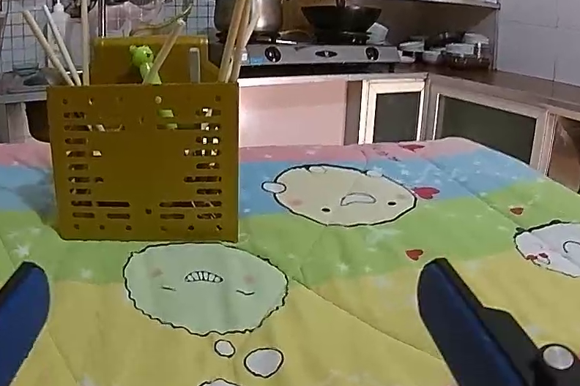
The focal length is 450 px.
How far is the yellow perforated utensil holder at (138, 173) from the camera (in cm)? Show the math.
Actual span ≈ 15.1 cm
Edge pixels: (53, 162), (238, 162)
Span in pixels = 238 − 53 = 185 px
Distance from the camera = focal length × actual span / span in pixels = 450 × 15.1 / 185 = 36.7 cm
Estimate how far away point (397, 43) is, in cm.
223.5
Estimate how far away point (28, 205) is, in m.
0.41
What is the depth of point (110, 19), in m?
1.64
